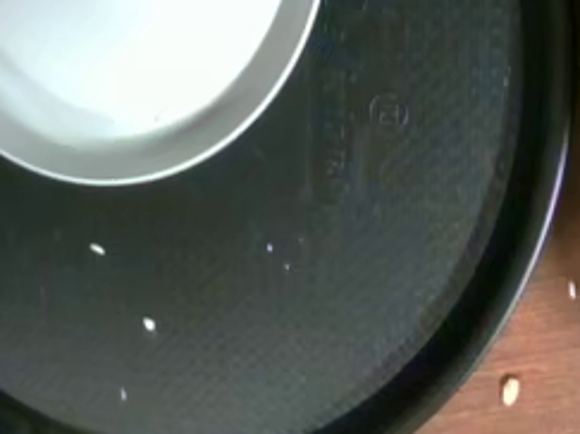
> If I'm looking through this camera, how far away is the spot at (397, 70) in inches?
10.5 inches.
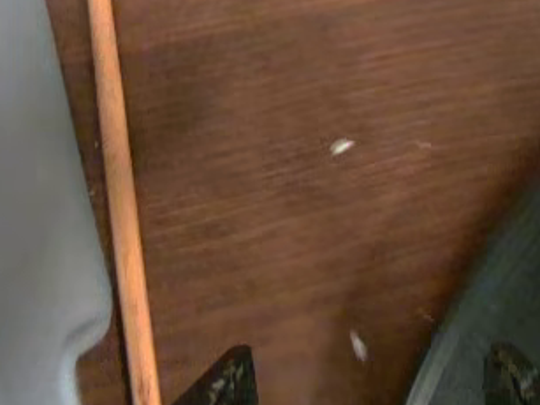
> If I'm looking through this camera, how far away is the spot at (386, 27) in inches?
7.6 inches.
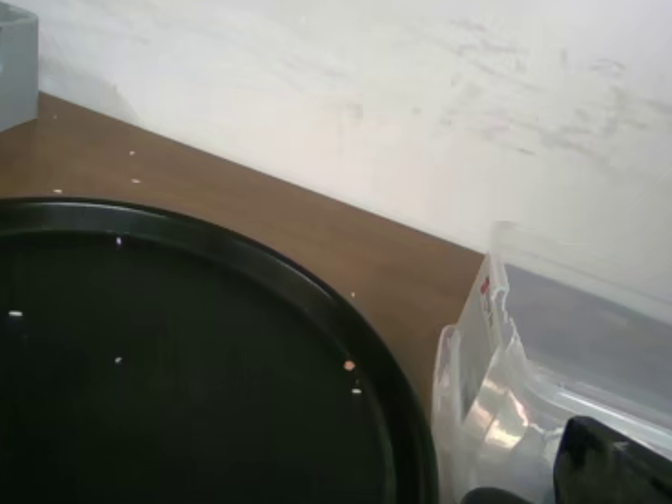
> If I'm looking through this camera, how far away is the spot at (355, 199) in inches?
25.4 inches.
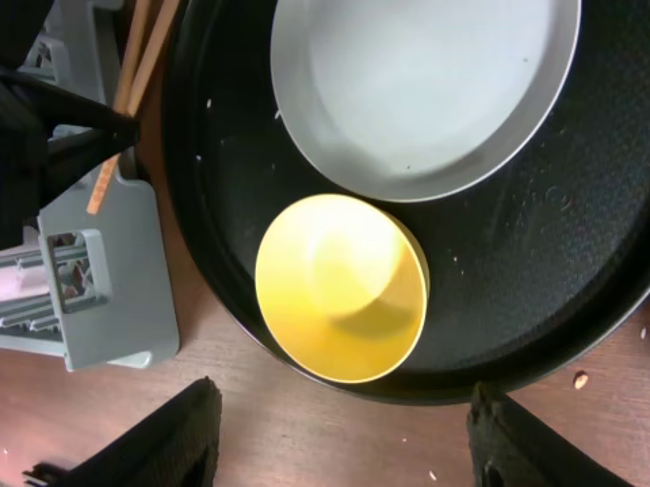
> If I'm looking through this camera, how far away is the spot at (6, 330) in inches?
21.6 inches.
